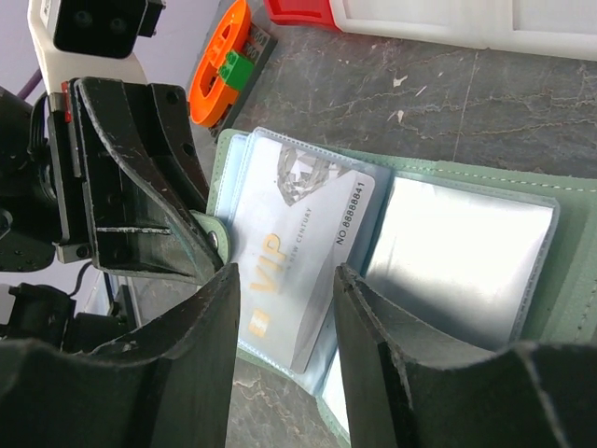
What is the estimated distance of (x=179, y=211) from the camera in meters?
0.185

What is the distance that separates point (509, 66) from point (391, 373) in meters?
0.179

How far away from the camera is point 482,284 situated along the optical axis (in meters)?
0.116

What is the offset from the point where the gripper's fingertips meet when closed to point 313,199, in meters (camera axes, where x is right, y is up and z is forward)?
(0.010, 0.027, 0.003)

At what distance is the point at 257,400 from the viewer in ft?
0.890

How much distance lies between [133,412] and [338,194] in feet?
0.354

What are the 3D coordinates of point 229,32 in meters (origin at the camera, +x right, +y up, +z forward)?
(-0.077, 0.214, 0.448)

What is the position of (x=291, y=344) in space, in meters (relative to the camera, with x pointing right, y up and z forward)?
(-0.003, -0.047, 0.157)

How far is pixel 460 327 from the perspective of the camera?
4.69 inches

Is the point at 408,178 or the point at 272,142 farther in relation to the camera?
the point at 272,142

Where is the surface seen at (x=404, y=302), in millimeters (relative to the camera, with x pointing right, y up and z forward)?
(35, -26, 134)

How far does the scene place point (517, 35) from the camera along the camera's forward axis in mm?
152

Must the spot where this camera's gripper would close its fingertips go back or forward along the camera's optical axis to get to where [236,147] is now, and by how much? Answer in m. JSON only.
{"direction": "forward", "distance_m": 0.024}

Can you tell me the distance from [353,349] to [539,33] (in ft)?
0.431

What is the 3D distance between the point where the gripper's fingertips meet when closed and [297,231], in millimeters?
16

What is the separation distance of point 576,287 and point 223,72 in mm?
386

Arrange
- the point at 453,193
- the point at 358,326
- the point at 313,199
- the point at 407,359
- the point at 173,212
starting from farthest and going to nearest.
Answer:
the point at 173,212
the point at 313,199
the point at 453,193
the point at 358,326
the point at 407,359

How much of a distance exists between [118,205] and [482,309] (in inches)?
7.11

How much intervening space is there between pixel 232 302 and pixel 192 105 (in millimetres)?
417

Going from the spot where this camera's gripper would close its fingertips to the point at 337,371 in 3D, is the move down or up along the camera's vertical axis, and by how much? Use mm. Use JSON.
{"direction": "down", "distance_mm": 36}

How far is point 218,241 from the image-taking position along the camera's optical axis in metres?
0.176

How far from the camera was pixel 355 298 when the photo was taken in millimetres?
107

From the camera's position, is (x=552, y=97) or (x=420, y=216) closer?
(x=420, y=216)

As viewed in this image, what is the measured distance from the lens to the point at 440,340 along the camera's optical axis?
8.0 centimetres

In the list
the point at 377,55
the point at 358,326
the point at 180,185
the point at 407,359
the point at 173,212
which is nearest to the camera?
the point at 407,359

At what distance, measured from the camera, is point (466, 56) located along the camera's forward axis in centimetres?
21.0

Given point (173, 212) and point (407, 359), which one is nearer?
point (407, 359)
